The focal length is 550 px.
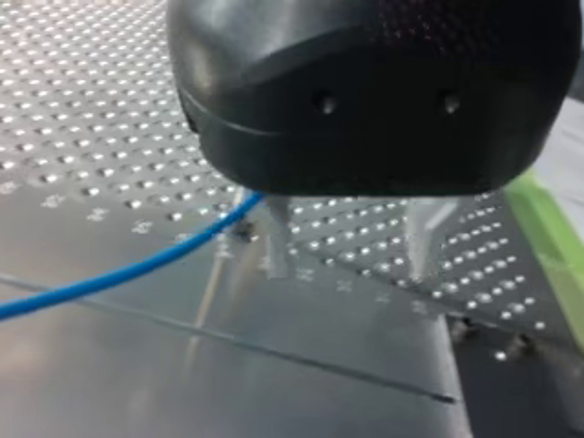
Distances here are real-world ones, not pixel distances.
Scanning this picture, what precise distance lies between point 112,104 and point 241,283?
0.543ft

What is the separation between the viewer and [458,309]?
0.281 m

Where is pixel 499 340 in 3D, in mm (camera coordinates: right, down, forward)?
(100, 58, 262)

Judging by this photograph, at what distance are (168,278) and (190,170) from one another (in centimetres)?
9.2

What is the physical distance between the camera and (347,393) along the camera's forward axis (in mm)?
212

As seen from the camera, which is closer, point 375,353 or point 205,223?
point 375,353

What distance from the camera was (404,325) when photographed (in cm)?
25.7

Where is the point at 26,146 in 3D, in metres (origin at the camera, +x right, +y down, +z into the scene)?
(-0.132, -0.036, 0.284)

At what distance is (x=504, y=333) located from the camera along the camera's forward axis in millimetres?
269

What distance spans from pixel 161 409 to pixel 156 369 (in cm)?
1.6

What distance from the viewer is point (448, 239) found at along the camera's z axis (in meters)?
0.339

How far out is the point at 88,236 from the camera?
0.242 metres

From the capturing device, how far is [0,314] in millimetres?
194

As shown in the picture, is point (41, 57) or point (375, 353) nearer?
point (375, 353)

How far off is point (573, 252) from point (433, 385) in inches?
8.21

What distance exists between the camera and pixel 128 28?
18.41 inches

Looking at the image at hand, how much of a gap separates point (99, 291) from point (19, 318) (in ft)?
0.099

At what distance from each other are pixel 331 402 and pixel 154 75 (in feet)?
0.932

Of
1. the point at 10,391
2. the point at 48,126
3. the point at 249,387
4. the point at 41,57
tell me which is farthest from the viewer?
the point at 41,57

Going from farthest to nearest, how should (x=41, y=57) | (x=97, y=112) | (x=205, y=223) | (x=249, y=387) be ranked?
(x=41, y=57) > (x=97, y=112) > (x=205, y=223) > (x=249, y=387)

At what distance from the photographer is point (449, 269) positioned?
1.019 feet

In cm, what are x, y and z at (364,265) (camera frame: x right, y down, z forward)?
(3.8, 2.4, 28.8)

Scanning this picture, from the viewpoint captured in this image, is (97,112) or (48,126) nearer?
(48,126)
